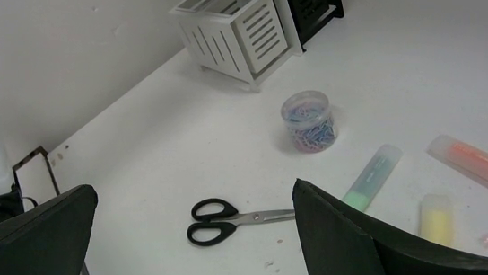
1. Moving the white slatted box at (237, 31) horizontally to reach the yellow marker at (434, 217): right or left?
Right.
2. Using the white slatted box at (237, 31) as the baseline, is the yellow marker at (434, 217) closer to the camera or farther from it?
Closer.
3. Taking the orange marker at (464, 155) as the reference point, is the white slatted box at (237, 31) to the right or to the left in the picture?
Left.
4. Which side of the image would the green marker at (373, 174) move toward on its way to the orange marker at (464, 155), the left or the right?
Right.
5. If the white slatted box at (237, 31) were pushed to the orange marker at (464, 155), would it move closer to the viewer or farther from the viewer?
Closer.
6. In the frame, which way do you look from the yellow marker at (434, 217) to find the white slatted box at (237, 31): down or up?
Up.
